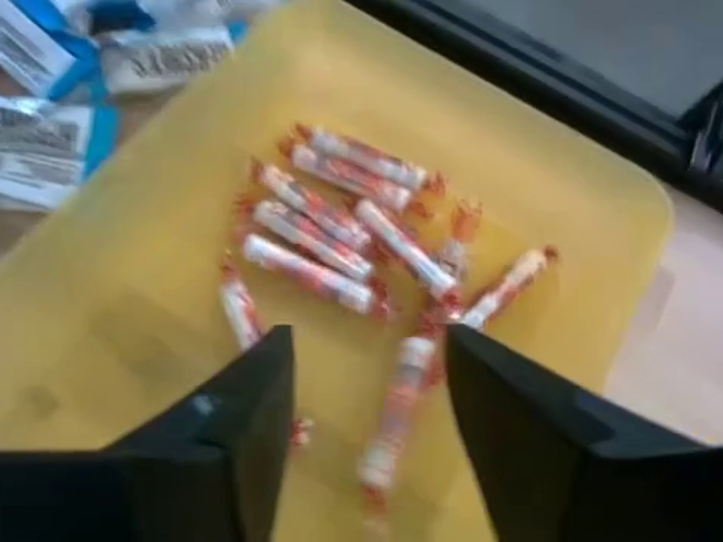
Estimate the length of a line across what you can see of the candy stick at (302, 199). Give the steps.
True size: about 7.4 cm
Edge pixels: (251, 165), (368, 243)
Size in pixels = sqrt((368 - 251)^2 + (243 - 165)^2) = 141 px
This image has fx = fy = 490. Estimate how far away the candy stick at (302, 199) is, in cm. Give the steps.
Depth = focal length * true size / size in pixels = 490 * 7.4 / 141 = 25.7 cm
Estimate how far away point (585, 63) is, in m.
0.299
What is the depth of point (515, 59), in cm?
28.8
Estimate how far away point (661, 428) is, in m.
0.066
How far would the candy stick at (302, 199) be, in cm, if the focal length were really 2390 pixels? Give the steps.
Depth = focal length * true size / size in pixels = 2390 * 7.4 / 141 = 125.4 cm
